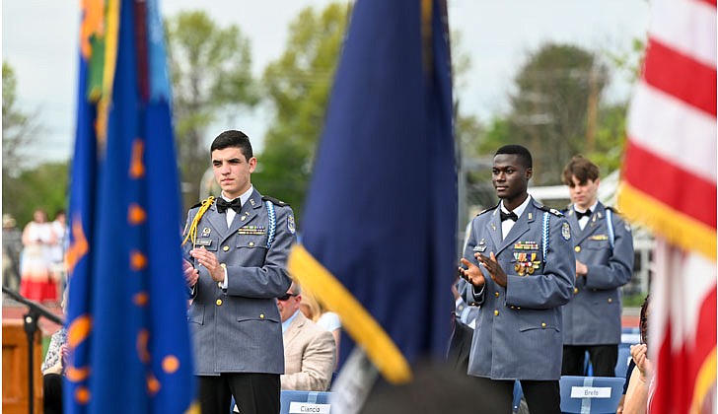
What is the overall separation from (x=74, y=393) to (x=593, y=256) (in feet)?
38.7

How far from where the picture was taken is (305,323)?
50.6 ft

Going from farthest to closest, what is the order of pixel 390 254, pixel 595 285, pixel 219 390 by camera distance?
pixel 595 285, pixel 219 390, pixel 390 254

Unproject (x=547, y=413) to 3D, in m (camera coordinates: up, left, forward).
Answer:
(-1.23, -1.13, 13.77)

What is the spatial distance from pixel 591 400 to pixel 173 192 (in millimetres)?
7630

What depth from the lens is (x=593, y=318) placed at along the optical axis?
61.0 ft

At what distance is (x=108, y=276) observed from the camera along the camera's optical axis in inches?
287

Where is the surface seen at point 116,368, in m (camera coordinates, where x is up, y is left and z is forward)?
(-0.51, 0.77, 7.32)

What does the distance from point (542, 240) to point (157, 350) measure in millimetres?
6645

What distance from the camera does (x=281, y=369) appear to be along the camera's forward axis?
1303 centimetres

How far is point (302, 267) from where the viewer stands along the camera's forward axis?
6681 mm

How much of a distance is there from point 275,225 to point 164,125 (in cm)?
558

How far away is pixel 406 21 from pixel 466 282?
26.0 feet

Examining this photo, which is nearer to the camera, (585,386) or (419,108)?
(419,108)

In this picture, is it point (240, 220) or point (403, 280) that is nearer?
point (403, 280)

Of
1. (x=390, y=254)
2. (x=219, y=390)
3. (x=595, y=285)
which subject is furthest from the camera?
(x=595, y=285)

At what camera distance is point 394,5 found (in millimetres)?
6931

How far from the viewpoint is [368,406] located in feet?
17.2

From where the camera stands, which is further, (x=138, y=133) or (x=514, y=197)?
(x=514, y=197)

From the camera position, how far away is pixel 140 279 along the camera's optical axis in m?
7.44

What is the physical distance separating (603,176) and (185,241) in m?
58.8

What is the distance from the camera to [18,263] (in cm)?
5583

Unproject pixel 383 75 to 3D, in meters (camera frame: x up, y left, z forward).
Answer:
(0.39, -0.07, 6.81)
